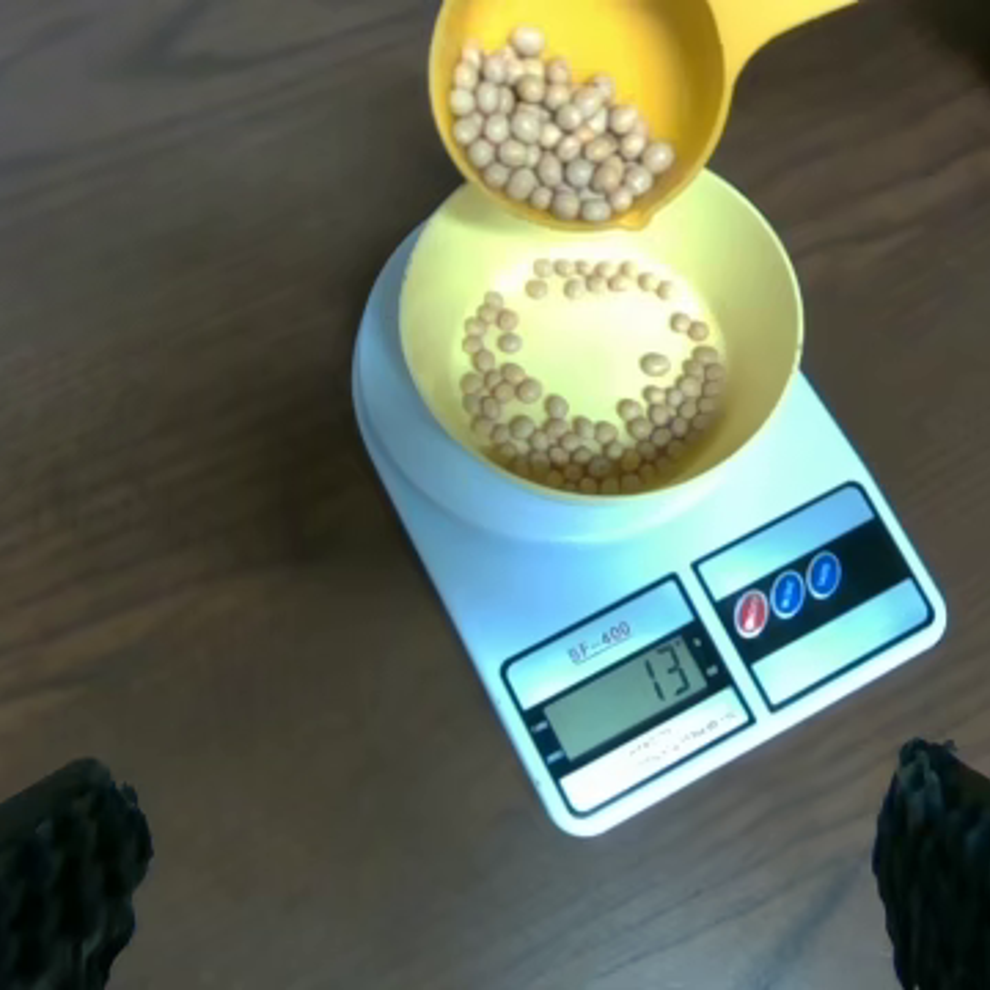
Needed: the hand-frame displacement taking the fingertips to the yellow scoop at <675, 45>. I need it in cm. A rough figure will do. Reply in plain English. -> The yellow scoop at <675, 45> is 4 cm to the right, 8 cm up and 14 cm forward.
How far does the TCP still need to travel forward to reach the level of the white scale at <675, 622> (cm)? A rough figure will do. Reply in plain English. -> 18 cm in the pointing direction.
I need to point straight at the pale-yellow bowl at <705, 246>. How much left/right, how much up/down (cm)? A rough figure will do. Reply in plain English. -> Move the gripper 6 cm to the right and 2 cm up.
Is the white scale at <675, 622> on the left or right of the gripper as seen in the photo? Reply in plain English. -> The answer is right.
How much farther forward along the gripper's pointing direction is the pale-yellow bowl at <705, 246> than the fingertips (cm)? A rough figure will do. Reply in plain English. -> Roughly 23 cm.
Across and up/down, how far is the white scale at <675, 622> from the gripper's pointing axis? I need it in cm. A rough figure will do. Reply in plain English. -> In the gripper frame, pointing the fingers straight at the white scale at <675, 622> calls for a shift of 5 cm to the right and 10 cm down.
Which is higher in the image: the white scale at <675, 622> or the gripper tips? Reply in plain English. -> In the image, the white scale at <675, 622> appears higher than the gripper tips.
